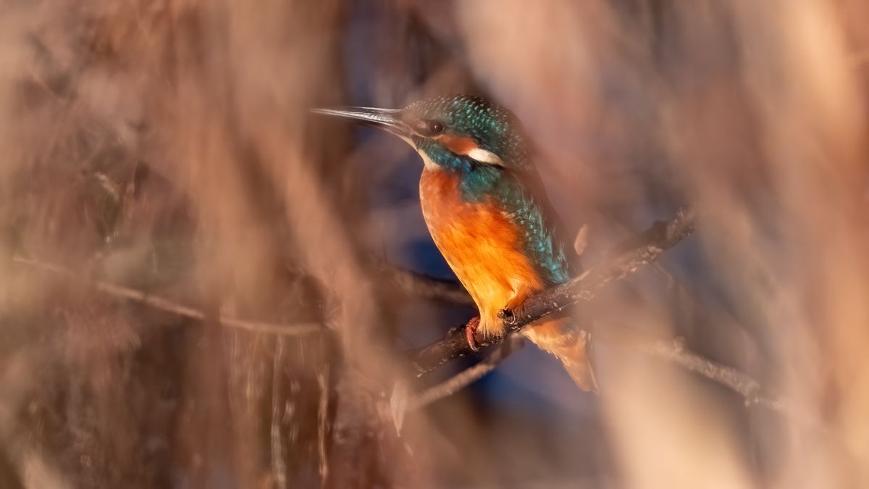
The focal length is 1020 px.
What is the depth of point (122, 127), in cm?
45.3
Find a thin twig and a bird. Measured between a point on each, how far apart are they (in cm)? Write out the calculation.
Thin twig: at (174, 306), depth ≈ 44.8 cm
Bird: at (488, 215), depth ≈ 42.0 cm
Gap across the image ≈ 14.2 cm
Depth gap = 44.8 - 42.0 = 2.8 cm
Straight-line distance = √(gap across the image² + depth gap²) = √(14.2² + 2.8²) = 14.5 cm
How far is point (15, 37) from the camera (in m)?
0.45
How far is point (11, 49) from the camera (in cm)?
45.3
